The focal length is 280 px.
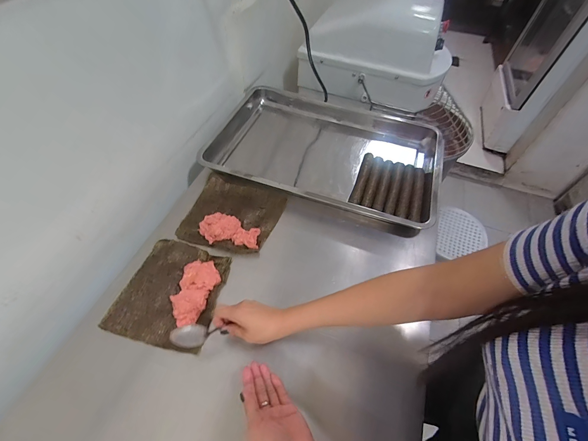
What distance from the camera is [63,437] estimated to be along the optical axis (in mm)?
431

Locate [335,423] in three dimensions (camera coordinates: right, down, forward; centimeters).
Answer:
(6.4, 31.1, 42.2)

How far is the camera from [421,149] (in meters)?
0.834

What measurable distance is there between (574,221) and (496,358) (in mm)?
124

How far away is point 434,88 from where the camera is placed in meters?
0.949

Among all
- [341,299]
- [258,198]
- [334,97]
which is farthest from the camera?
[334,97]

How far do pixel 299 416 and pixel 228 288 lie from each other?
0.274 metres

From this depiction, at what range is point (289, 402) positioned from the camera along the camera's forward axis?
0.392 meters

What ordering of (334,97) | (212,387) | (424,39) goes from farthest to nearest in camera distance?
(334,97), (424,39), (212,387)

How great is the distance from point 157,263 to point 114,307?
0.346ft

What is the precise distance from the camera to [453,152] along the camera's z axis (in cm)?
109.9

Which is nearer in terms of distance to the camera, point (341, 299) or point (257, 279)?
point (341, 299)

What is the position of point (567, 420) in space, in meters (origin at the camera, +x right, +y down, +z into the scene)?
(0.168, 0.123, 0.166)

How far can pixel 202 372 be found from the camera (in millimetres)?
465

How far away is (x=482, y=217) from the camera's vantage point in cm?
192.5

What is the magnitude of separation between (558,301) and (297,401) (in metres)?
0.390

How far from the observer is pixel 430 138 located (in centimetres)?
81.0

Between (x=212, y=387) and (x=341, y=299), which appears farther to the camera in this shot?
(x=212, y=387)

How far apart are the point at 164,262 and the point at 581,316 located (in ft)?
1.981

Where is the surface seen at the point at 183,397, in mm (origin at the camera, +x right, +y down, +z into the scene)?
(-177, 284, 447)

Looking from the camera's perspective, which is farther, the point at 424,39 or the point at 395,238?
the point at 424,39

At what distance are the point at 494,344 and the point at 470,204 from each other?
2009mm

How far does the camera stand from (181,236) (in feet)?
2.036
